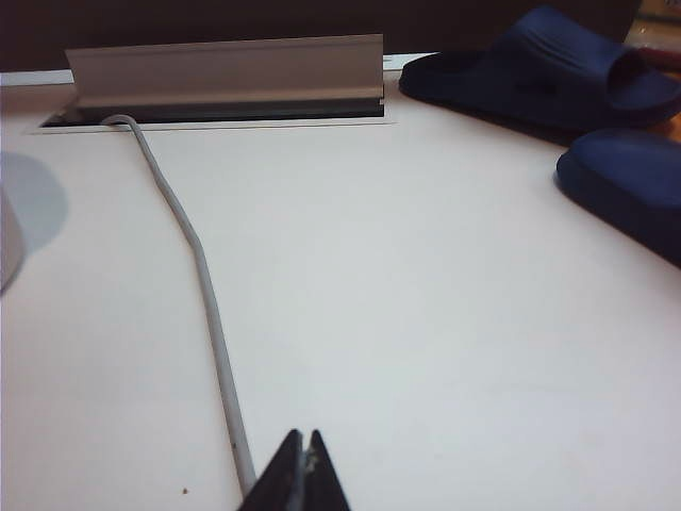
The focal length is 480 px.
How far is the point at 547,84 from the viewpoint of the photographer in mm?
415

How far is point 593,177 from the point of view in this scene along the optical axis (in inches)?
13.48

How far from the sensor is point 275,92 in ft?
1.83

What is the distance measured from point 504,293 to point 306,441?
14.6cm

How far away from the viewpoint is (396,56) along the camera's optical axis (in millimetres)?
605

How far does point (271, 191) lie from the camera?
398 millimetres

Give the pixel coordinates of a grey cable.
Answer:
(203, 287)

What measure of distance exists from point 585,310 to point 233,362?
0.650 ft

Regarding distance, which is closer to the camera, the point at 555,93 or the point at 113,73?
the point at 555,93

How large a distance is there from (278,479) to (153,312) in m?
0.23

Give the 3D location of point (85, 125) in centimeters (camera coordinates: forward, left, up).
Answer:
(52.5, 28.2, 13.9)

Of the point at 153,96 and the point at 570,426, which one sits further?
the point at 153,96

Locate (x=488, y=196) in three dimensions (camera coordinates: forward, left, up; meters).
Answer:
(0.375, -0.110, 0.045)

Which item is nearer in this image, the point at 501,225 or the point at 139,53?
the point at 501,225

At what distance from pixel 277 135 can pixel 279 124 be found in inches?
1.09

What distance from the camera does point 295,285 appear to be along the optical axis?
304 mm

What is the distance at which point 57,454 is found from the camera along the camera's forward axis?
22.0 cm

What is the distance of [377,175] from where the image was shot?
16.16 inches
